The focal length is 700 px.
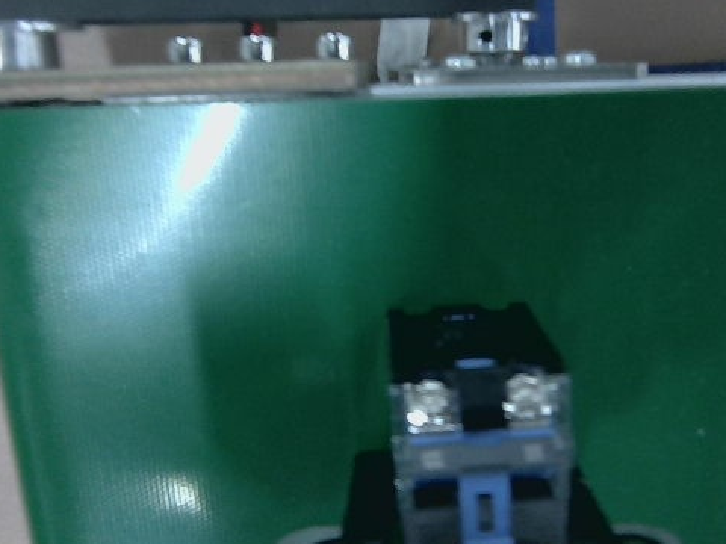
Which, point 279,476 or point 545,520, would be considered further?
point 279,476

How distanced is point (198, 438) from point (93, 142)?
6.3 cm

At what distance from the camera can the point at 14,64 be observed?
132 millimetres

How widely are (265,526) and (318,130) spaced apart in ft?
0.28

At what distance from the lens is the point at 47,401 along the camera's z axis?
0.15m

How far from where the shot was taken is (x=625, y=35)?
19.7 centimetres

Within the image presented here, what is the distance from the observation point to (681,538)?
0.16 m

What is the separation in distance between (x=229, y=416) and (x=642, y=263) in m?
0.09

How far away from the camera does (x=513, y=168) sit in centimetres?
13.6

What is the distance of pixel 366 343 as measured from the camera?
0.14m

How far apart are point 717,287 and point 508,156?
5.4 centimetres

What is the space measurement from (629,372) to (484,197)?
5.1 centimetres

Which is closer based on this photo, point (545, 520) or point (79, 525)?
point (545, 520)

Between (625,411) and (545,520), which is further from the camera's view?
(625,411)

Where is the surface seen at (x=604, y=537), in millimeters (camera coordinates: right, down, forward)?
(41, 45, 118)

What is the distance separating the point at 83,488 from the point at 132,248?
0.176 feet

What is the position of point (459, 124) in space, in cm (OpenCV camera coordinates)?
(1.8, -2.8, 13.3)

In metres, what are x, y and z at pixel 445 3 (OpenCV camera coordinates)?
(0.018, -0.059, 0.151)

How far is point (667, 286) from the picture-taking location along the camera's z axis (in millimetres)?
143

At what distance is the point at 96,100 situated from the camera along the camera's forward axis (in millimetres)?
132

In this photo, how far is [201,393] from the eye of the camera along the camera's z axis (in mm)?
147
